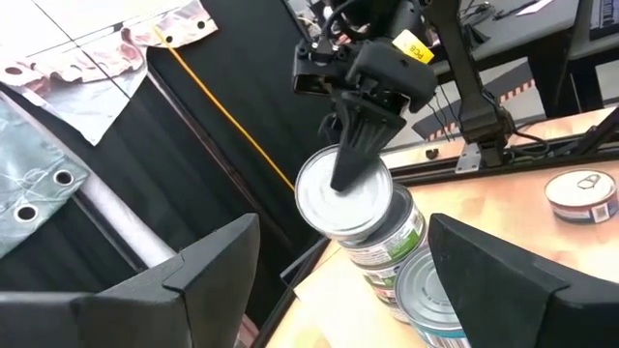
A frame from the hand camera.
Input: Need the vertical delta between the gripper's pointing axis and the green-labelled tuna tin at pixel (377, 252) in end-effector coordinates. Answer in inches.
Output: 4.1 in down
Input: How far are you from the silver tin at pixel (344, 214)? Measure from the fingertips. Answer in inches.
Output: about 6.4 in
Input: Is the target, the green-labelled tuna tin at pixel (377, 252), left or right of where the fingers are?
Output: right
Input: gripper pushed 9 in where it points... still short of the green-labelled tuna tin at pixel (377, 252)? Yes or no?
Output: no
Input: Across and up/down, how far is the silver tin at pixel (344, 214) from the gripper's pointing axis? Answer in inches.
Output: 0.7 in right, then 2.6 in down
